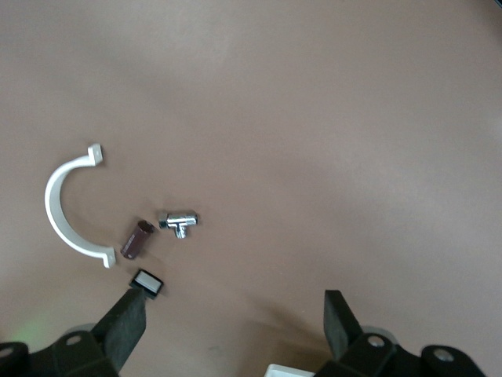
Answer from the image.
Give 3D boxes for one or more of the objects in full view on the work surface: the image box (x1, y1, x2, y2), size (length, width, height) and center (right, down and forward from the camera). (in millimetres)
- dark brown cylinder: [121, 220, 155, 259]; [62, 27, 26]; [-182, 82, 492] mm
- white plastic object: [45, 144, 115, 268]; [198, 95, 22]; [-272, 28, 483] mm

